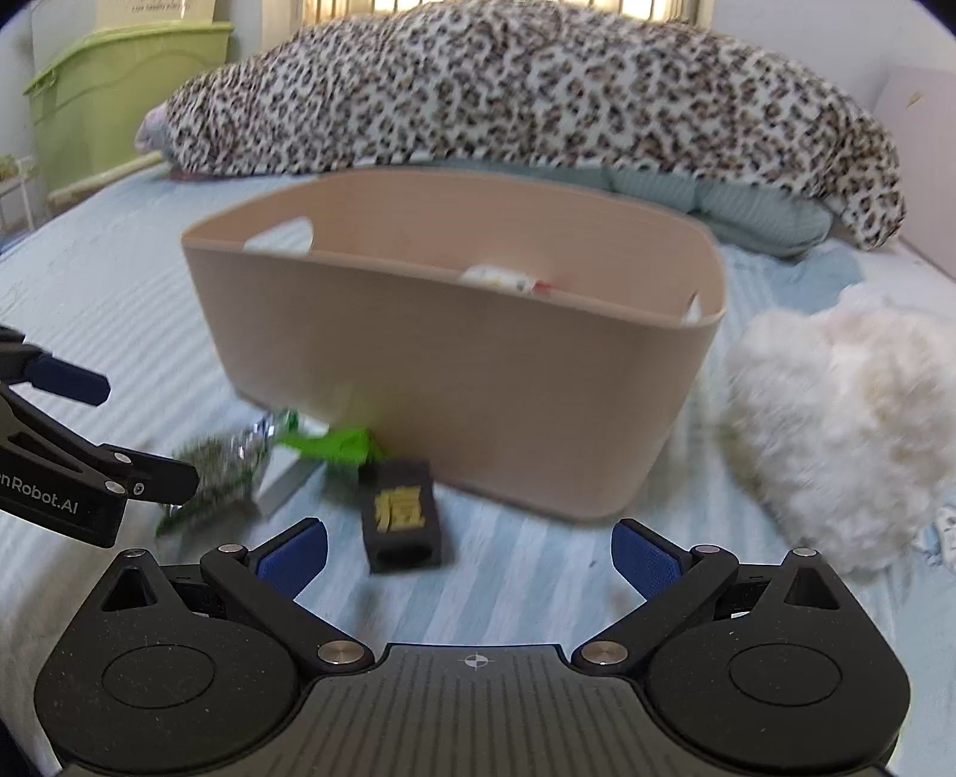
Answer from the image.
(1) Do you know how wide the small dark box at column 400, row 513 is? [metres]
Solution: roughly 0.031 metres
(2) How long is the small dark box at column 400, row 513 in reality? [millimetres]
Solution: It's 50 millimetres long.
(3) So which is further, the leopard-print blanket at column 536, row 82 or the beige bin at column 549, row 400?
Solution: The leopard-print blanket is further away.
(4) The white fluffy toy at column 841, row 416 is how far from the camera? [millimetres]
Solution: Looks like 168 millimetres.
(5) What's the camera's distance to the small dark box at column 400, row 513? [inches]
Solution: That's 7.0 inches.
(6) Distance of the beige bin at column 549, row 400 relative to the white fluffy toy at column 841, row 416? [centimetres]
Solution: It's about 15.6 centimetres.
